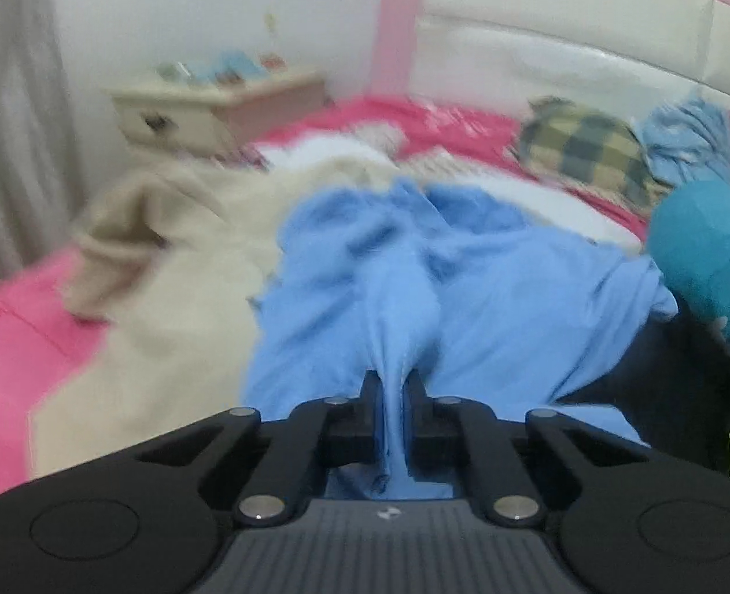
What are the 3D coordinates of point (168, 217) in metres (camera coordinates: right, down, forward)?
(-0.183, -0.072, 0.366)

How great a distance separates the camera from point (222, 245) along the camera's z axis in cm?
34.0

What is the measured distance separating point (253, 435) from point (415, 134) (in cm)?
72.6

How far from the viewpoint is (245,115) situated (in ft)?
2.83

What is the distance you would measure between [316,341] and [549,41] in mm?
810

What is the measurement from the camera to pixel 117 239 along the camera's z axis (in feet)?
1.15

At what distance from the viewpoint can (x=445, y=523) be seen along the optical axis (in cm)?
5.2

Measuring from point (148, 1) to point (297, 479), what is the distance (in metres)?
1.45

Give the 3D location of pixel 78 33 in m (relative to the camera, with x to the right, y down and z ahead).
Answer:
(-0.856, -0.757, 0.874)

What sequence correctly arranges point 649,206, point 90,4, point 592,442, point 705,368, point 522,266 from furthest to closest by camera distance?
point 90,4 → point 649,206 → point 522,266 → point 705,368 → point 592,442

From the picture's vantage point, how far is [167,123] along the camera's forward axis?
94.4 centimetres

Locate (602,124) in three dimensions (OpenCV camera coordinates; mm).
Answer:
(391, -285, 596)

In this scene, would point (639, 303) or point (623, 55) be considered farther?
point (623, 55)

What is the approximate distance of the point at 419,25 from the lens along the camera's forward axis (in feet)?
2.69

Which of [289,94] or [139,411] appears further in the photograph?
[289,94]

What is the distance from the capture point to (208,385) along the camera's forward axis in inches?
8.57

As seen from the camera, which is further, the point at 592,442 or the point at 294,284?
the point at 294,284

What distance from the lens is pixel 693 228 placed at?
0.24 meters

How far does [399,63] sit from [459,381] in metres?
0.92

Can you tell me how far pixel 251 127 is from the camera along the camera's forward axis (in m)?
0.89

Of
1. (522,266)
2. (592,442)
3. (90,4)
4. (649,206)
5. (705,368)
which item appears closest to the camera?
(592,442)

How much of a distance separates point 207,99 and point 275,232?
0.67m

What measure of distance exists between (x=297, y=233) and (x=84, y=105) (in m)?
1.18
